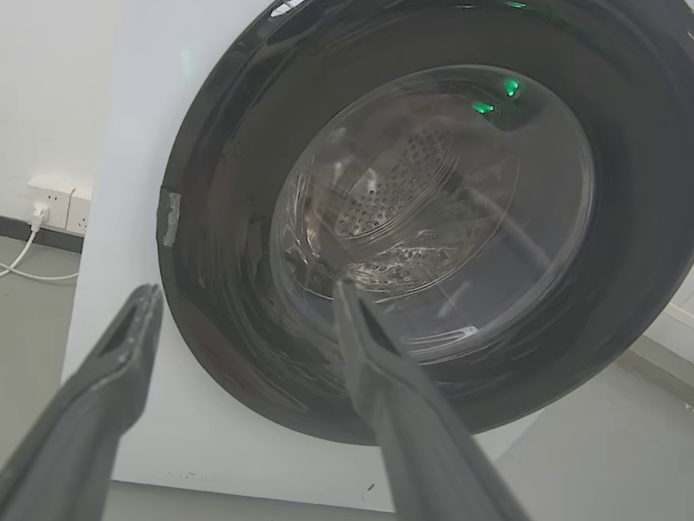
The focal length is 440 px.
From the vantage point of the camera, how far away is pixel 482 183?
1.565ft

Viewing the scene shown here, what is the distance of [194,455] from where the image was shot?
0.54 metres

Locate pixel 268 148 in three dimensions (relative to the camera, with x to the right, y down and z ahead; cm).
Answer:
(-6.2, -8.8, 33.9)

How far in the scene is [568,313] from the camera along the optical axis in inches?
19.11

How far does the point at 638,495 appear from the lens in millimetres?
1084

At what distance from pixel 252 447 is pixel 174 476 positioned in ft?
0.40

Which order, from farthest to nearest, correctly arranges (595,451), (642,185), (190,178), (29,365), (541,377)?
(595,451)
(29,365)
(541,377)
(642,185)
(190,178)

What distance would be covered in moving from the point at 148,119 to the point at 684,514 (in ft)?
4.57

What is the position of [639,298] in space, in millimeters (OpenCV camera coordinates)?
(275, 37, 466)

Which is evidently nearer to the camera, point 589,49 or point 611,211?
point 589,49

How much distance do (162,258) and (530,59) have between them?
32.8 cm

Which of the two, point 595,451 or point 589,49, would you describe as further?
point 595,451

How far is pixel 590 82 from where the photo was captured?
14.63 inches

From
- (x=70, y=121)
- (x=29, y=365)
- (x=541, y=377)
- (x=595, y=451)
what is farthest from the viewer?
(x=595, y=451)

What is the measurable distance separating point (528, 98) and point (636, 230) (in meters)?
0.16

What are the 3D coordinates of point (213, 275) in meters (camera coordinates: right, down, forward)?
(-0.117, 0.013, 0.372)

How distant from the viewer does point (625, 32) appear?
1.131 feet

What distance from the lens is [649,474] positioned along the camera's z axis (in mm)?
1178

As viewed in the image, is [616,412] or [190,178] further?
[616,412]

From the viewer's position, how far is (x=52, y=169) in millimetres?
872

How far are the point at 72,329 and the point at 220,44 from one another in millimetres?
309

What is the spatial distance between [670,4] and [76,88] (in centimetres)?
90.5

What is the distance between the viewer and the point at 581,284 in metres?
0.48
